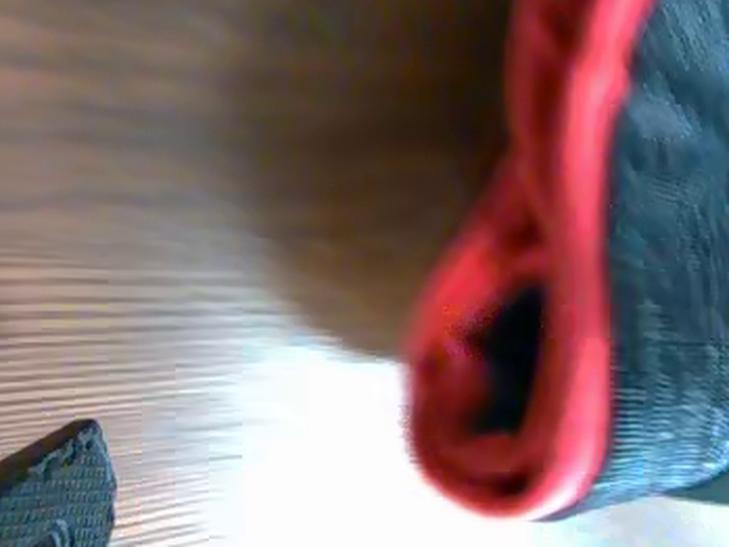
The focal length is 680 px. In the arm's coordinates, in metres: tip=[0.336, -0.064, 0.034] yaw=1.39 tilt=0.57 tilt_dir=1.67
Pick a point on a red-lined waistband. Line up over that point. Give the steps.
Red-lined waistband: pixel (579, 234)
Where the gripper would land: (314, 320)
Error right in the picture ≈ 0.029 m
Error up in the picture ≈ 0.026 m
Picture right, in the arm's axes = (cos(yaw), sin(yaw)) = (cos(1.39), sin(1.39)) = (0.180, 0.984)
Picture up, in the arm's axes = (-sin(yaw), cos(yaw)) = (-0.984, 0.180)
Move = error right · picture right + error up · picture up = 0.029 · (0.180, 0.984) + 0.026 · (-0.984, 0.180) = (-0.020, 0.033) m
Target = tip + move = (0.336, -0.064) + (-0.020, 0.033) = (0.316, -0.031) m
Length of the move = √((-0.020)² + 0.033²) = 0.039 m
Lined up already (within 0.02 m)? 0.039 ≥ 0.02, so no
